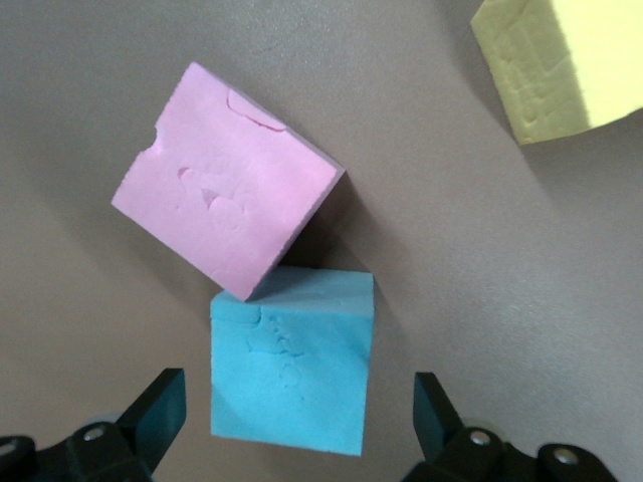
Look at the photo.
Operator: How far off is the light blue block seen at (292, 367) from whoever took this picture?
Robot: around 148 mm
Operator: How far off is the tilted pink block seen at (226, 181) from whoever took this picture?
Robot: around 137 mm
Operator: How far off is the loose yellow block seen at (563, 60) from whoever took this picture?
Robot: around 118 mm
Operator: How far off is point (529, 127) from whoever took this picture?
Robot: around 158 mm
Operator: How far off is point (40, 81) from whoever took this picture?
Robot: around 199 mm
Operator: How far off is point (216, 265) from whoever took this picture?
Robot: around 143 mm
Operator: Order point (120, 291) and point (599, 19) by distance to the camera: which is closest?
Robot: point (599, 19)
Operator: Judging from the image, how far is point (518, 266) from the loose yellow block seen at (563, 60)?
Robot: around 99 mm
